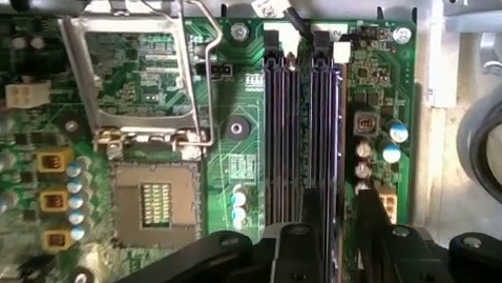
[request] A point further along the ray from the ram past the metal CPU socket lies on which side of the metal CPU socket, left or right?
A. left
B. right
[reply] A
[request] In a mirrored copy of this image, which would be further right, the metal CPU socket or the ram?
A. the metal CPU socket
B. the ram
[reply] A
